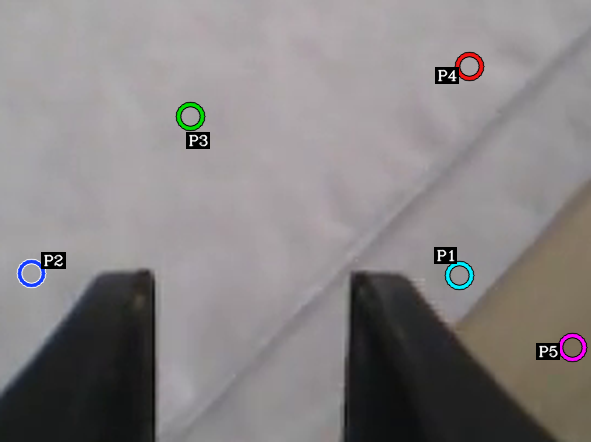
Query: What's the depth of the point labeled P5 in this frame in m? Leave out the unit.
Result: 0.198
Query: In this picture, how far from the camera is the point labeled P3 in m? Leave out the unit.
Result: 0.199
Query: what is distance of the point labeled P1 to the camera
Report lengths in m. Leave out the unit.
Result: 0.198
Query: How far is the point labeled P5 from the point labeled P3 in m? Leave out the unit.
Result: 0.080
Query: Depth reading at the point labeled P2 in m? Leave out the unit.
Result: 0.198
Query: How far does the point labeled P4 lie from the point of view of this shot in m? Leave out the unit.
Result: 0.199
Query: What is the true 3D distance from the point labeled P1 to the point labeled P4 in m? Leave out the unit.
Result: 0.038
